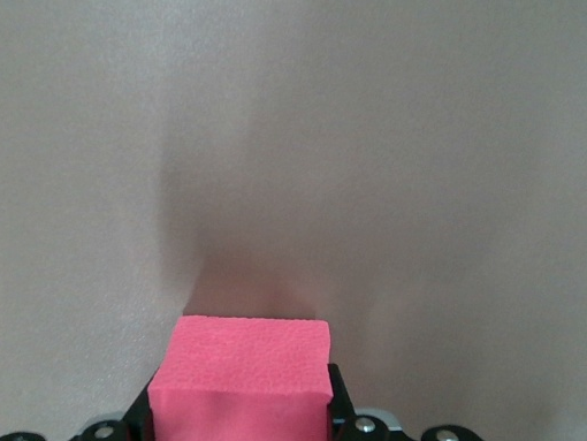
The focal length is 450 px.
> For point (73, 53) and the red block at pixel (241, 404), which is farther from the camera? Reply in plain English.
I'd go with point (73, 53).
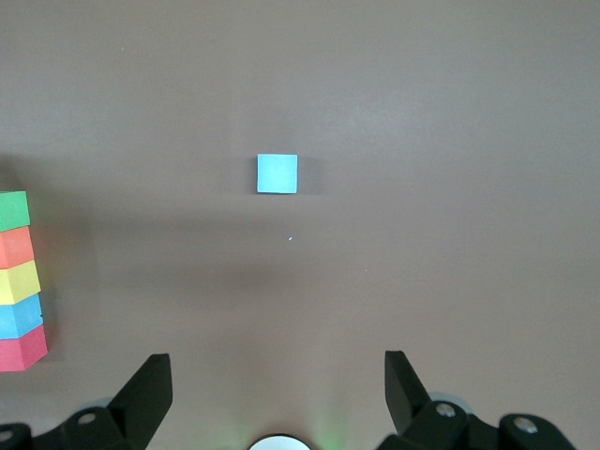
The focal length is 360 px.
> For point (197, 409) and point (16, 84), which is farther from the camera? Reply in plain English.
I'd go with point (197, 409).
